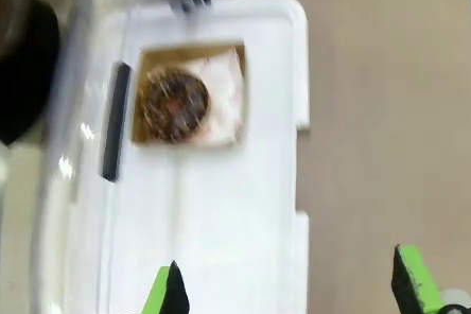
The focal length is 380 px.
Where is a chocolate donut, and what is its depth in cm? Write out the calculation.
Pixel: (174, 97)
Edges: (166, 141), (180, 70)
Apparent size = √((180 - 166)² + (141 - 70)²) = 72 px
Physical size ≈ 9.2 cm
Distance = focal length · physical size / apparent size = 380 · 9.2 / 72 = 48.6 cm
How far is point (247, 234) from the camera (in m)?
0.432
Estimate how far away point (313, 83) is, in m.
0.470
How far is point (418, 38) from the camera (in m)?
0.460
